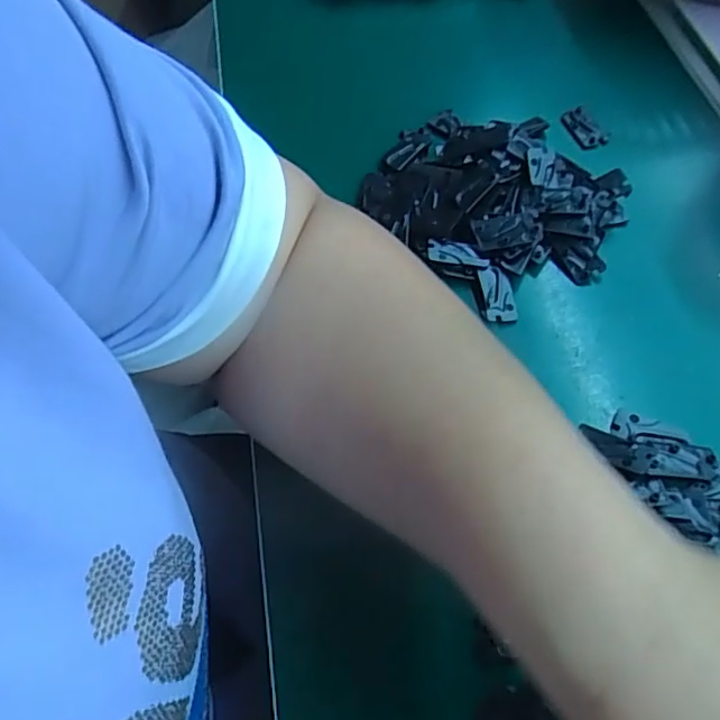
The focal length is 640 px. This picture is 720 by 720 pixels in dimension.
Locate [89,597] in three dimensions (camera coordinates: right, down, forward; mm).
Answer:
(-70, 61, 166)

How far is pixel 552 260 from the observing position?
0.340 meters

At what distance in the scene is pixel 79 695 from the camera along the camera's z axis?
162 millimetres

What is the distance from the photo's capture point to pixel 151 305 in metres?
0.196

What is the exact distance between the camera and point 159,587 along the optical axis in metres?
0.187

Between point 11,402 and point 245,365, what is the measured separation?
102mm

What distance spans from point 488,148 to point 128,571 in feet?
0.913

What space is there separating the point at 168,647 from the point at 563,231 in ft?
0.876

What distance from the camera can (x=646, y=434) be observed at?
11.15 inches

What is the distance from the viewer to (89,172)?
6.43 inches

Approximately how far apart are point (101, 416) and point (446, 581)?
152mm

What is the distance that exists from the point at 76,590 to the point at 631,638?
0.445 feet

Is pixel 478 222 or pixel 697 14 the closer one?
pixel 478 222

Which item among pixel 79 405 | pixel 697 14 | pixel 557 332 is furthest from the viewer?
pixel 697 14

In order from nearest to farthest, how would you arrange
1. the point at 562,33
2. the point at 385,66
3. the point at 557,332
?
the point at 557,332 → the point at 562,33 → the point at 385,66

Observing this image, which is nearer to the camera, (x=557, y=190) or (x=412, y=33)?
(x=557, y=190)

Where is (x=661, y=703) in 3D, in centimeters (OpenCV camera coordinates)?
(6.7, 7.7, 14.4)

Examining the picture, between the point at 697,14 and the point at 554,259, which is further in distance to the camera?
the point at 697,14

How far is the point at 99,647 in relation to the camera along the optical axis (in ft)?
0.551

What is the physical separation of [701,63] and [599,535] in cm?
39.8

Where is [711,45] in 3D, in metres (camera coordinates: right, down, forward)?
(0.226, -0.202, 0.412)

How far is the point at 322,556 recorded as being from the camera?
26.7 cm

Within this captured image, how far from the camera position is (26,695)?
0.149 metres
